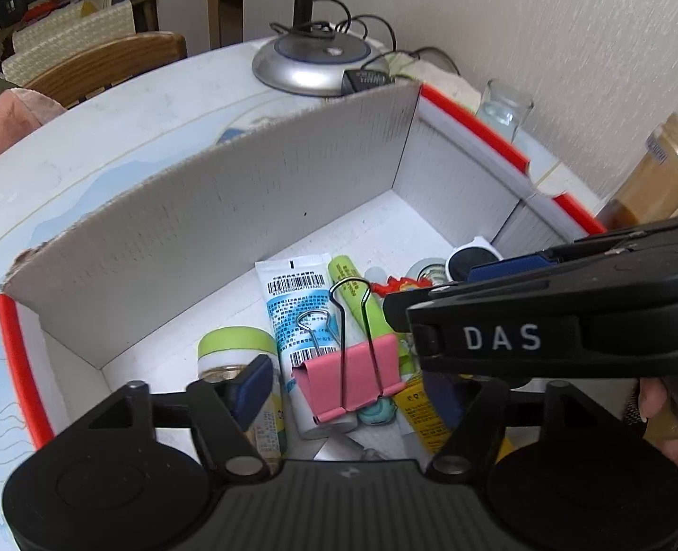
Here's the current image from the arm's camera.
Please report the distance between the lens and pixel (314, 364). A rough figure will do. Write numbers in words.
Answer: One hundred fifty-nine millimetres
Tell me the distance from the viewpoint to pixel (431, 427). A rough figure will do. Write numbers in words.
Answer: One hundred seventy-three millimetres
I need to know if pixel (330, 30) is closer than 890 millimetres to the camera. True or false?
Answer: True
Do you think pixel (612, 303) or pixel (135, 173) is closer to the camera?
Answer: Pixel (612, 303)
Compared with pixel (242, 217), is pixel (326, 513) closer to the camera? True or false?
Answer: True
